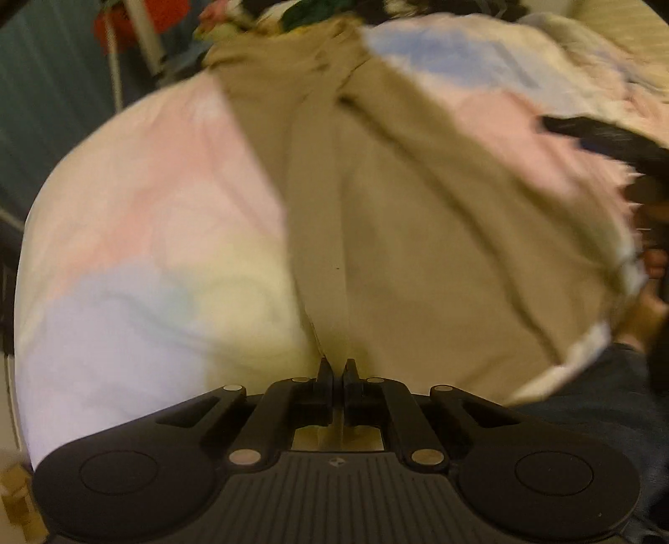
Between point (226, 188) and point (384, 74), which is nearer the lens?
Point (226, 188) is nearer the lens.
Point (384, 74) is how far from point (479, 147) (cm)?
Looks like 16.8 centimetres.
Could you tell me how far apart point (507, 341) and point (263, 91) really are (cm)?
38.7 centimetres or so.
